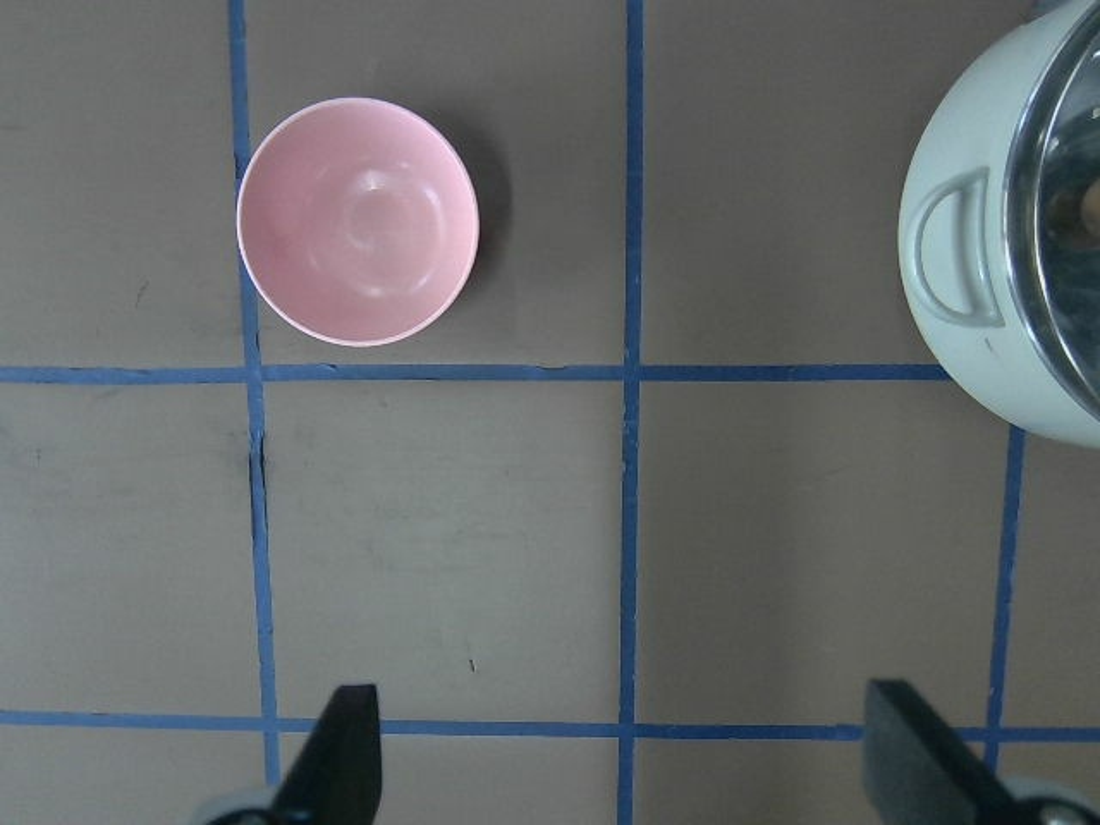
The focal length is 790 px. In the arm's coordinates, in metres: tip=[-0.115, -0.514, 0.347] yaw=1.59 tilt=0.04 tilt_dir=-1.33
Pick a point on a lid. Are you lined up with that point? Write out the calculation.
Lid: at (1063, 201)
Where the gripper would land: (597, 443)
Error right in the picture ≈ 0.249 m
Error up in the picture ≈ 0.139 m
Picture right, in the arm's axes = (cos(yaw), sin(yaw)) = (cos(1.59), sin(1.59)) = (-0.019, 1.000)
Picture up, in the arm's axes = (-sin(yaw), cos(yaw)) = (-1.000, -0.019)
Move = error right × picture right + error up × picture up = 0.249 × (-0.019, 1.000) + 0.139 × (-1.000, -0.019) = (-0.144, 0.246) m
Goal = tip + move = (-0.115, -0.514) + (-0.144, 0.246) = (-0.259, -0.268) m
Length of the move = √((-0.144)² + 0.246²) = 0.285 m
Lined up (within 0.02 m)? 0.285 ≥ 0.02, so no
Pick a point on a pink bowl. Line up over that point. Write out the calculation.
Pink bowl: at (356, 205)
Where the gripper would land: (597, 443)
Error right in the picture ≈ -0.146 m
Error up in the picture ≈ 0.147 m
Picture right, in the arm's axes = (cos(yaw), sin(yaw)) = (cos(1.59), sin(1.59)) = (-0.019, 1.000)
Picture up, in the arm's axes = (-sin(yaw), cos(yaw)) = (-1.000, -0.019)
Move = error right × picture right + error up × picture up = -0.146 × (-0.019, 1.000) + 0.147 × (-1.000, -0.019) = (-0.144, -0.149) m
Goal = tip + move = (-0.115, -0.514) + (-0.144, -0.149) = (-0.259, -0.663) m
Length of the move = √((-0.144)² + (-0.149)²) = 0.207 m
Lined up before moving (within 0.02 m)? 0.207 ≥ 0.02, so no
